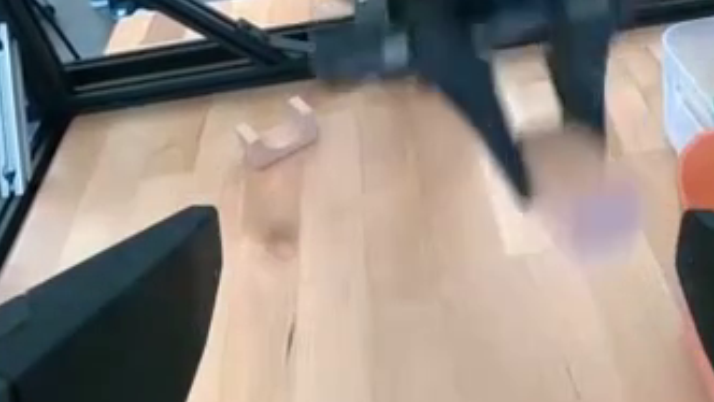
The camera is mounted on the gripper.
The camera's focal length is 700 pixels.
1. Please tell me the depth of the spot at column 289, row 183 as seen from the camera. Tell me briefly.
The spot at column 289, row 183 is at a depth of 55 centimetres.
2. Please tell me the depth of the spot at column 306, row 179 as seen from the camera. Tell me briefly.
The spot at column 306, row 179 is at a depth of 55 centimetres.
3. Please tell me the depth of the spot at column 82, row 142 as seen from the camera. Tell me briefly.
The spot at column 82, row 142 is at a depth of 63 centimetres.
